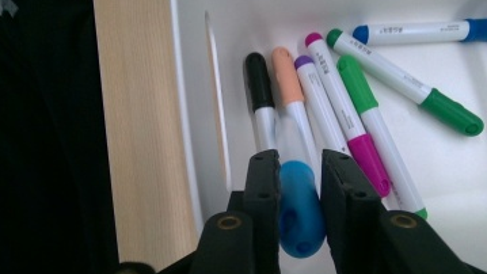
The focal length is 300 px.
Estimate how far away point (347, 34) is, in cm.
23.9
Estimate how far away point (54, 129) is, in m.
0.264
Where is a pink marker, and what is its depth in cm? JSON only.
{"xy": [360, 143], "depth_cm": 21.4}
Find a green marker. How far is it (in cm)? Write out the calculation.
Pixel: (432, 101)
Endpoints: (329, 32), (479, 132)
Span in the image = sqrt((479 - 329)^2 + (132 - 32)^2) = 180 px
Real span: about 13.7 cm
Depth = focal length * real span / span in the image = 300 * 13.7 / 180 = 22.8 cm
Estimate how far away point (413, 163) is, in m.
0.229
